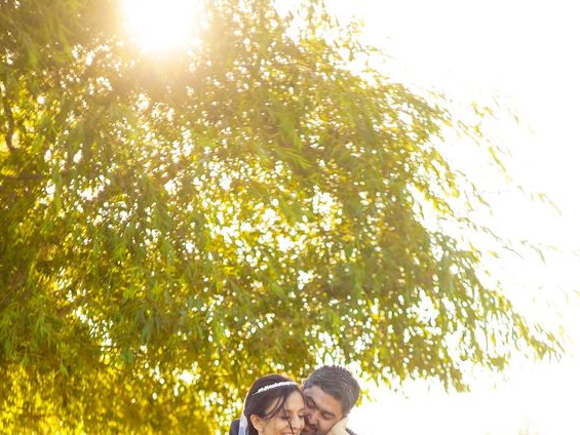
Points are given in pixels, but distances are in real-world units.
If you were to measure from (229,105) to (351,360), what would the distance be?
2824mm

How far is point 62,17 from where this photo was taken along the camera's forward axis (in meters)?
10.5

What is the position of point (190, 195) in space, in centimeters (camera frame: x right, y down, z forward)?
(-91, -20, 1013)

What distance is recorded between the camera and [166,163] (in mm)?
10601

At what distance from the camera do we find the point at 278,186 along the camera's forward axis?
10.7 m

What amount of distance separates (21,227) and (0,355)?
174 centimetres

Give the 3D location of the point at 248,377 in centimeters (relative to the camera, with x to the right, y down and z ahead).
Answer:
(-42, 165, 1145)

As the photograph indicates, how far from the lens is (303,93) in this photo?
36.8 feet

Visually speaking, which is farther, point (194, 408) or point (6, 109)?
point (194, 408)

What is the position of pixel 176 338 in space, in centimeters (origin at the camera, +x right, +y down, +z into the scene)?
(-104, 110, 1010)

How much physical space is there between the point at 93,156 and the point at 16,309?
1.56m

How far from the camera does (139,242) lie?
9800 millimetres

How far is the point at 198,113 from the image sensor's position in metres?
11.1

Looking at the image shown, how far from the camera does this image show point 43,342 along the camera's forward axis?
36.0 feet

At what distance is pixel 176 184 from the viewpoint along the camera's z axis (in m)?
10.4

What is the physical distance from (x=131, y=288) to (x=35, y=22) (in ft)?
9.00

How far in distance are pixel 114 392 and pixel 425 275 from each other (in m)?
3.90

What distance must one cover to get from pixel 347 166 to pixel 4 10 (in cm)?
359

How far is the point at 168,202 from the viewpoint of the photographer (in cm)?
1020
